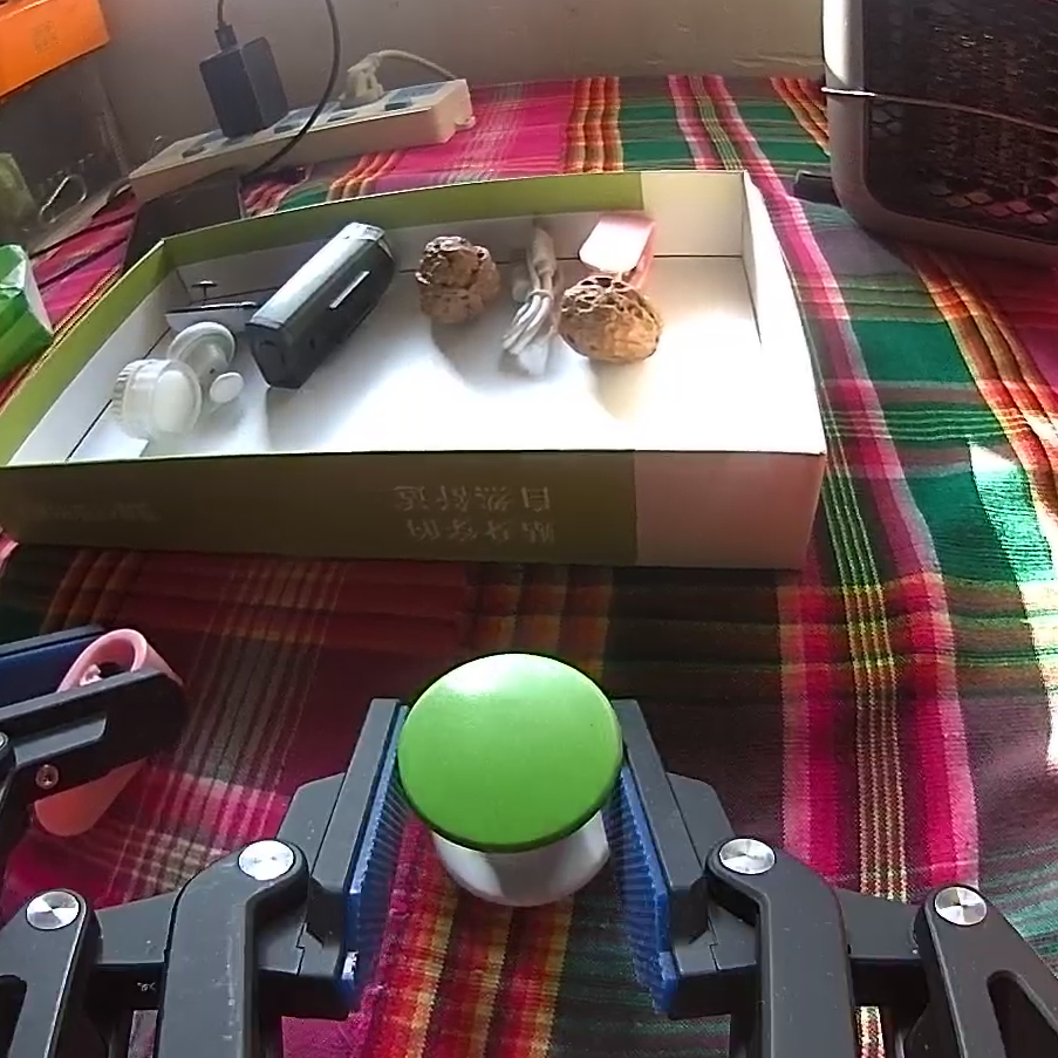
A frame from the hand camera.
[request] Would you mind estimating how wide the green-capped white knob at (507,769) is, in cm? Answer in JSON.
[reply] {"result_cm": 3.1}
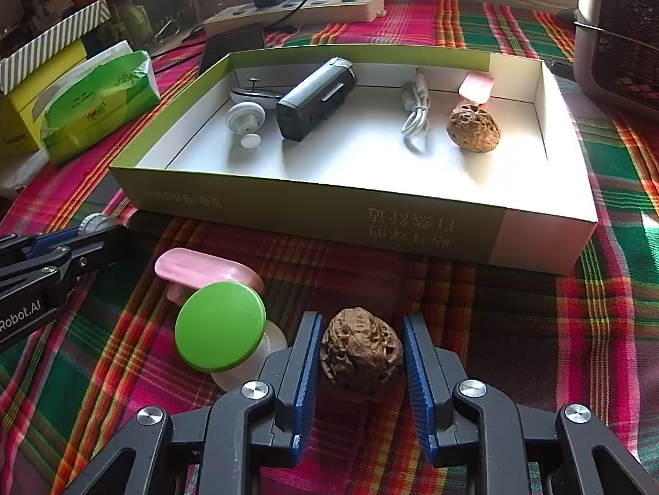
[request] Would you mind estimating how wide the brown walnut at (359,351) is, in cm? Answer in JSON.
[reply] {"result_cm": 2.7}
